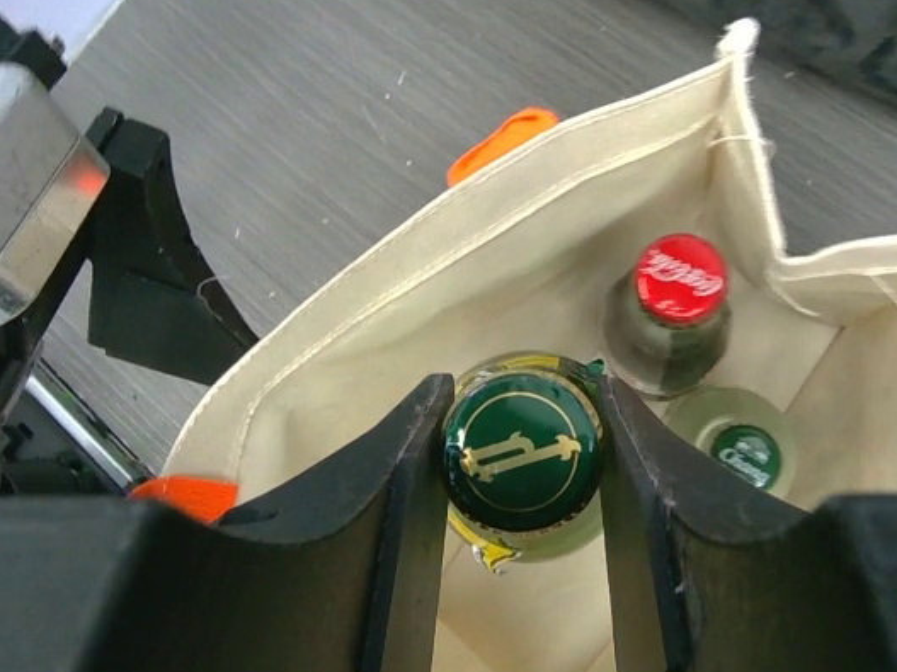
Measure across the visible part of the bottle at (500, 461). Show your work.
Physical span: about 2.6 cm
Edges: (443, 461), (601, 461)
Span in pixels = 601 - 443 = 158 px
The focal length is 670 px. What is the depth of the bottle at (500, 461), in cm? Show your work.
Distance = focal length * physical span / span in pixels = 670 * 2.6 / 158 = 11.0 cm
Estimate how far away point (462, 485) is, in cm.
10.9
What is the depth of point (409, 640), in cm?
9.3
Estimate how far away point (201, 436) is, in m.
0.214
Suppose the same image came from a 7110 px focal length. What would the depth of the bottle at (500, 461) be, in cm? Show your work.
Distance = focal length * physical span / span in pixels = 7110 * 2.6 / 158 = 117.0 cm
